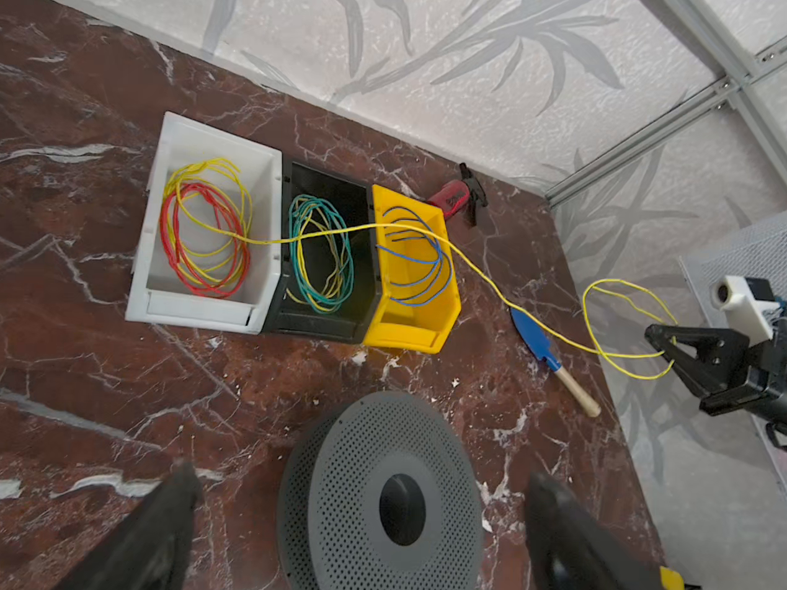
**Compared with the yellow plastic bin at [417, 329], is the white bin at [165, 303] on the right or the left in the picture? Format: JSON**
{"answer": "left"}

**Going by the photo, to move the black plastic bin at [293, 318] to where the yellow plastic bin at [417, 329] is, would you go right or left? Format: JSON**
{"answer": "right"}

